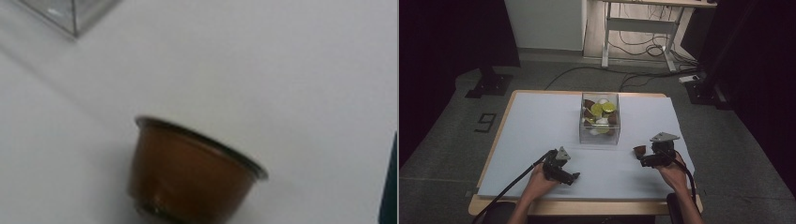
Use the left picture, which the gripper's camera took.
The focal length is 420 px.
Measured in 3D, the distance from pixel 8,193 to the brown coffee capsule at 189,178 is eight centimetres.
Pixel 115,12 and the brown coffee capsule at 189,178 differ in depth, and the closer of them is the brown coffee capsule at 189,178.
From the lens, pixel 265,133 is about twenty-one centimetres away.
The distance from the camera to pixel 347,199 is twenty centimetres.
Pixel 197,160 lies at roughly fourteen centimetres from the camera.
